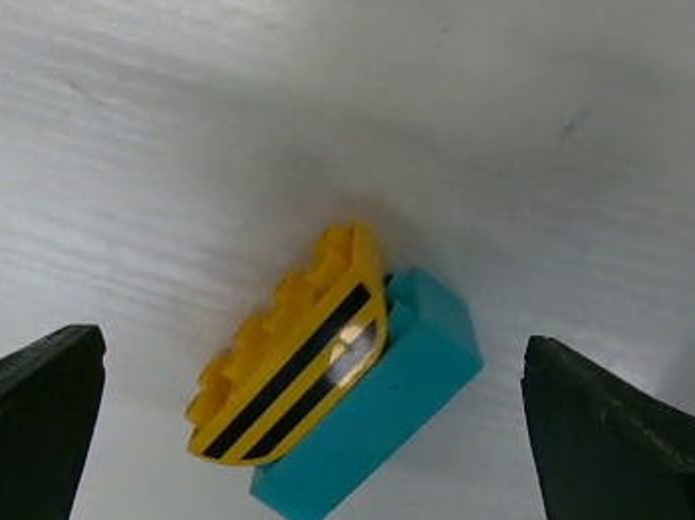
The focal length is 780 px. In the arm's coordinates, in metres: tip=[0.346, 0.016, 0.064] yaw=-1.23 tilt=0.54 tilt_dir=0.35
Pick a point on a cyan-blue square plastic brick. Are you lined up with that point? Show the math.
Cyan-blue square plastic brick: at (429, 360)
Spot straight below the gripper: (313, 302)
Gap right in the picture ≈ 0.026 m
Gap up in the picture ≈ -0.013 m
Picture right, in the arm's axes = (cos(yaw), sin(yaw)) = (cos(-1.23), sin(-1.23)) = (0.334, -0.942)
Picture up, in the arm's axes = (-sin(yaw), cos(yaw)) = (0.942, 0.334)
Move = gap right × picture right + gap up × picture up = 0.026 × (0.334, -0.942) + (-0.013) × (0.942, 0.334) = (-0.004, -0.029) m
Target = tip + move = (0.346, 0.016) + (-0.004, -0.029) = (0.342, -0.013) m
Distance to move = √((-0.004)² + (-0.029)²) = 0.029 m
Lined up (within 0.02 m)? 0.029 ≥ 0.02, so no
